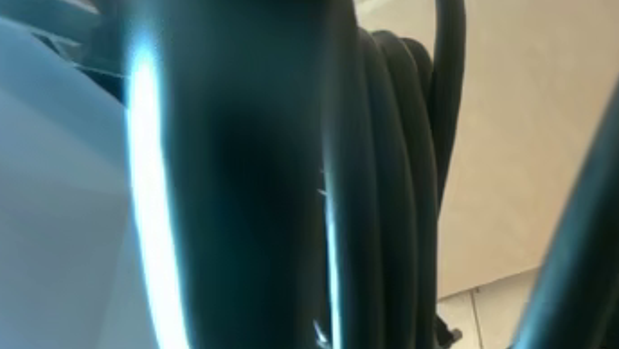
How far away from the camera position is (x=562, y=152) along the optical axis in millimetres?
792

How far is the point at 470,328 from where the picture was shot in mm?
1150

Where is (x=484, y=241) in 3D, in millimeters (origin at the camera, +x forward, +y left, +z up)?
(977, -303, -116)

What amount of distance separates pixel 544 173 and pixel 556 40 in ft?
0.827

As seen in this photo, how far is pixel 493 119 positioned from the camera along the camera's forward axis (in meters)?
0.738

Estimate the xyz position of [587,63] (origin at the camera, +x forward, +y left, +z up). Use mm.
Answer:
(665, -337, 135)

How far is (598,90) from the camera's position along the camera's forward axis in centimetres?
69.9

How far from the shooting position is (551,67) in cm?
67.0

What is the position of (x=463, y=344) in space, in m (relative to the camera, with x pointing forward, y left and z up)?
(1.148, -0.311, -0.342)

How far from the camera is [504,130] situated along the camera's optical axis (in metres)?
0.754

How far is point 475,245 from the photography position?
3.220ft

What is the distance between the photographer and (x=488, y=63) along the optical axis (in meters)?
0.667

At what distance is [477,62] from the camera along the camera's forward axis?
667mm
